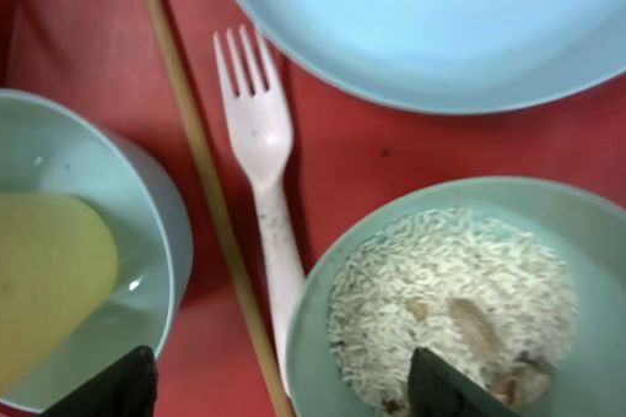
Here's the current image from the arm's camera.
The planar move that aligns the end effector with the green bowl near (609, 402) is 11.8 centimetres to the right and 4.8 centimetres down.
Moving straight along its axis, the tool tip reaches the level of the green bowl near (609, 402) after 3.1 centimetres.
